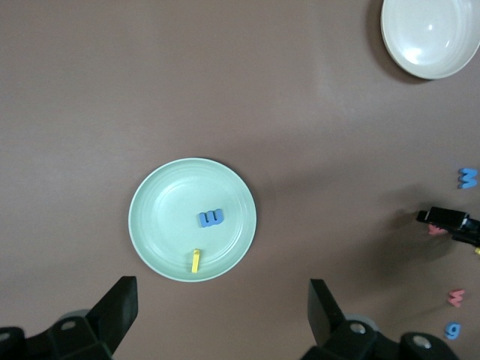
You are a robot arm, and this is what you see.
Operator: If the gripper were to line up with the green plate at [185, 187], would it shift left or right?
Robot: left
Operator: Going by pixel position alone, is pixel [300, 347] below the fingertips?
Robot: yes
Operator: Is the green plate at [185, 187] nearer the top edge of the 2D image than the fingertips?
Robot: yes
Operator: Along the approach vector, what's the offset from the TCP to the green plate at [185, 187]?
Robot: 30.9 cm
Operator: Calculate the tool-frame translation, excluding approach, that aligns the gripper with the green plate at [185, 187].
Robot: left by 8.2 cm / up by 2.8 cm
